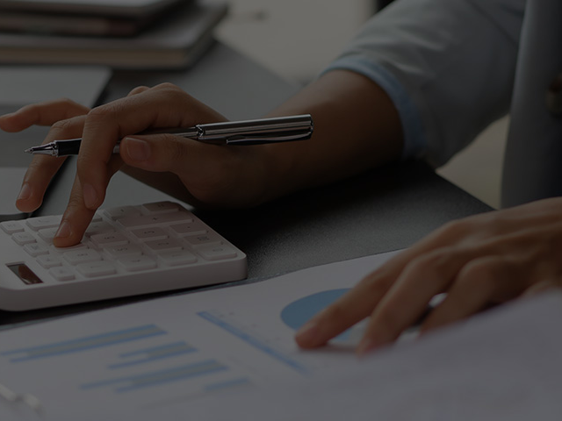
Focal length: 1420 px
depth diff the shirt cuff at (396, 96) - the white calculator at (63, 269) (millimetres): 177
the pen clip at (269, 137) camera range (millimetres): 706
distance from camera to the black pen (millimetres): 706
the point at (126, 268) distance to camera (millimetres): 631
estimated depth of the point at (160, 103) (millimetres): 708
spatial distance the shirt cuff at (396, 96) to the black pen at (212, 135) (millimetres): 149
